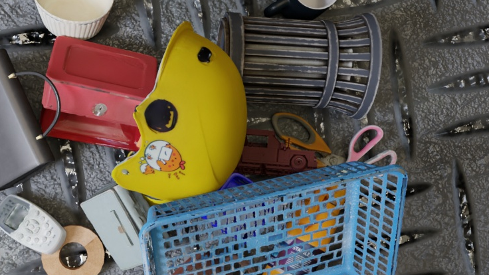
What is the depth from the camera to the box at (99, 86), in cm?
89.3
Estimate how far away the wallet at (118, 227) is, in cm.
92.6
